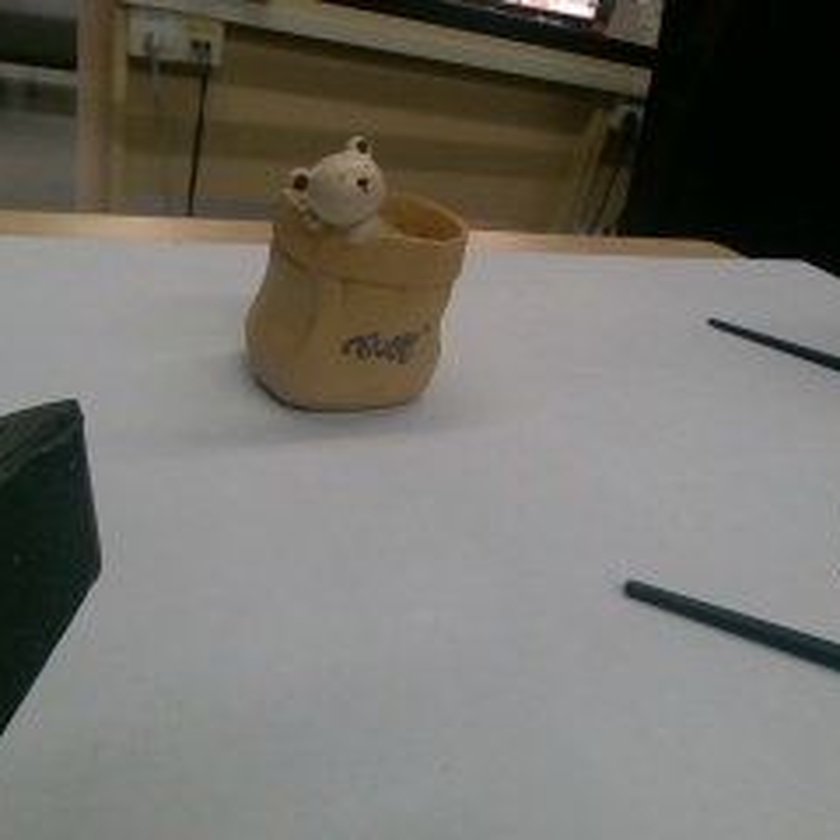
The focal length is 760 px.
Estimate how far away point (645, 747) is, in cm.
20.2
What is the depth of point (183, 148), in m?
1.561
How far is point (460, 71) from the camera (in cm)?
172.0
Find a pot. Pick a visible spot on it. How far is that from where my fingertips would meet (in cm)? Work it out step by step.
Where the fingertips would meet: pixel (460, 463), depth ≈ 11.2 cm
Pot: pixel (355, 302), depth ≈ 28.7 cm
Ahead = object depth - fingertip depth = 28.7 - 11.2 = 17.5 cm
Right of the fingertips ≈ -2.3 cm
Down from the fingertips ≈ -5.0 cm
Total distance = √(ahead² + right² + down²) = √(17.5² + (-2.3)² + (-5.0)²) = 18.3 cm
